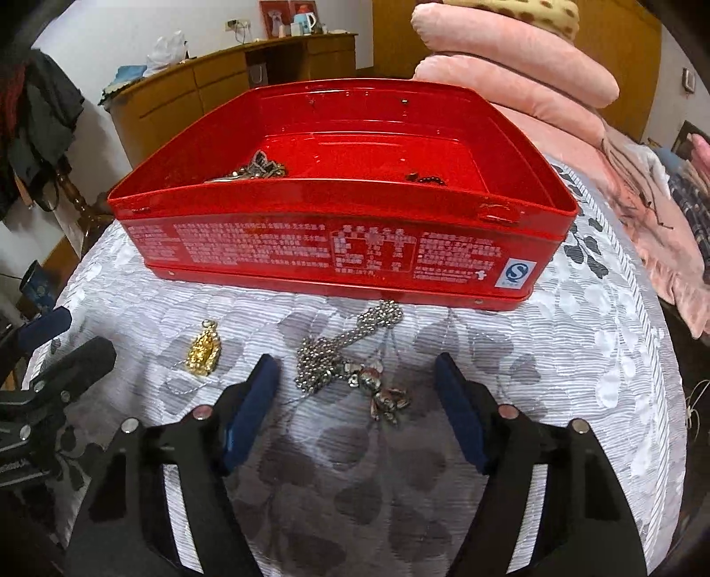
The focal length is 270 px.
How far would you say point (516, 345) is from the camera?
121 mm

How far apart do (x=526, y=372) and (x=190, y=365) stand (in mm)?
168

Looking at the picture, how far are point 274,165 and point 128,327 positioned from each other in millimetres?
169

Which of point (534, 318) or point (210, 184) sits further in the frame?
point (534, 318)

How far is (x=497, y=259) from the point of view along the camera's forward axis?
10.4cm

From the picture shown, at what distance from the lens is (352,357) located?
0.400 ft

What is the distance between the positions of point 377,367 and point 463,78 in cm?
84.3

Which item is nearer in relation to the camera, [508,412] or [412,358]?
[508,412]

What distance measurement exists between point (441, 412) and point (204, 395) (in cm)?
10.9

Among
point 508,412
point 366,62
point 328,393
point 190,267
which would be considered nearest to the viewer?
point 508,412

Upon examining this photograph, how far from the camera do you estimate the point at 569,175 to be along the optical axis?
236mm

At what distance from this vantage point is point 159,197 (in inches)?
3.77

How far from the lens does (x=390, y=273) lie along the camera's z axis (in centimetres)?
12.0

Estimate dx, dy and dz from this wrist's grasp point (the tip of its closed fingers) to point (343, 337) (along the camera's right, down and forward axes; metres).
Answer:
(-0.007, -0.015, -0.002)

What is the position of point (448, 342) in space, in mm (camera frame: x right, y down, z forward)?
(45, 25, 125)

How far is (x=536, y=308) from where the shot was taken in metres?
0.133

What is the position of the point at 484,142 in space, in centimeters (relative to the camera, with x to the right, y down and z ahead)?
(11.7, -13.5, 20.2)

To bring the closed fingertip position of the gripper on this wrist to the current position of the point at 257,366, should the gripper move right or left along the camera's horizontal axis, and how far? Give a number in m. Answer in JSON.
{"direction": "left", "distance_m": 0.040}

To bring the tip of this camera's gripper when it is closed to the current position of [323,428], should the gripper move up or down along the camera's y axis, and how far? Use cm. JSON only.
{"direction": "down", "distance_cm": 2.1}

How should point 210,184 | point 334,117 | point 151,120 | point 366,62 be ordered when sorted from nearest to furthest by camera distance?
point 210,184 < point 334,117 < point 151,120 < point 366,62

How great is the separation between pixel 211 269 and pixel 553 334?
0.636 ft

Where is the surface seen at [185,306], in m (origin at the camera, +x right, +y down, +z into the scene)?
(-0.101, 0.009, 0.139)

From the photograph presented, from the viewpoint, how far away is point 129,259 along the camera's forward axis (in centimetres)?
16.7

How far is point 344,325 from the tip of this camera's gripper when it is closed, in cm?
2.1

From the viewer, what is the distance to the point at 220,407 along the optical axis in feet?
0.244

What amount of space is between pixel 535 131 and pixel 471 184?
56.2 centimetres

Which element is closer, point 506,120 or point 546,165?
point 546,165
